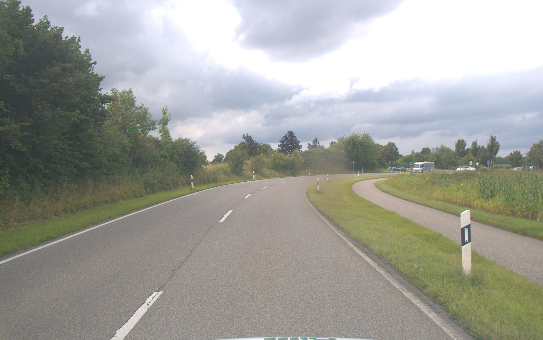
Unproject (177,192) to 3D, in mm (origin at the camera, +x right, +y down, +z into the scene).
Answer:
(-6059, 1496, 28211)

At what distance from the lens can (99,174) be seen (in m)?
25.7

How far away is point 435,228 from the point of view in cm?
1475

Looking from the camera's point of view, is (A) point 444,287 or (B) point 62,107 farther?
(B) point 62,107

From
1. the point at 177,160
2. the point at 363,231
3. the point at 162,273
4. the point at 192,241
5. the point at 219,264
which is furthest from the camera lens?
the point at 177,160

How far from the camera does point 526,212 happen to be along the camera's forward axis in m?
16.8

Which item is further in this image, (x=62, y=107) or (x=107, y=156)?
(x=107, y=156)

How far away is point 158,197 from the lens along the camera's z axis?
25.1m

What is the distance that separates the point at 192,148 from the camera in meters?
39.3

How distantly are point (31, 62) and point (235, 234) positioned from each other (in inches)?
447

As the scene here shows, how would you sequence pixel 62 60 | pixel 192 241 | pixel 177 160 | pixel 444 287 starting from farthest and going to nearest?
pixel 177 160, pixel 62 60, pixel 192 241, pixel 444 287

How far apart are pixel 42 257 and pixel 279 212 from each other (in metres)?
10.0

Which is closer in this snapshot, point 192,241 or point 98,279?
point 98,279

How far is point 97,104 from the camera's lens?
69.7ft

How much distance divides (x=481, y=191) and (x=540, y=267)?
46.4 feet

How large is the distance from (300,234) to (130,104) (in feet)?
73.2

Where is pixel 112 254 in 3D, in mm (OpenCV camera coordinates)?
(-3042, 1550, 8503)

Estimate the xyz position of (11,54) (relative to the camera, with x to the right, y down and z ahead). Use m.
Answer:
(-7.64, -3.09, 13.18)

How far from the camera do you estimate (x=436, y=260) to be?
789 centimetres

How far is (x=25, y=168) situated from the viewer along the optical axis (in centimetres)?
1903

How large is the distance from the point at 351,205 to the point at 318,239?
454 inches

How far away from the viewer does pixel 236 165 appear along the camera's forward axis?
6021 cm

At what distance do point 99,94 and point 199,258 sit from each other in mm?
15132
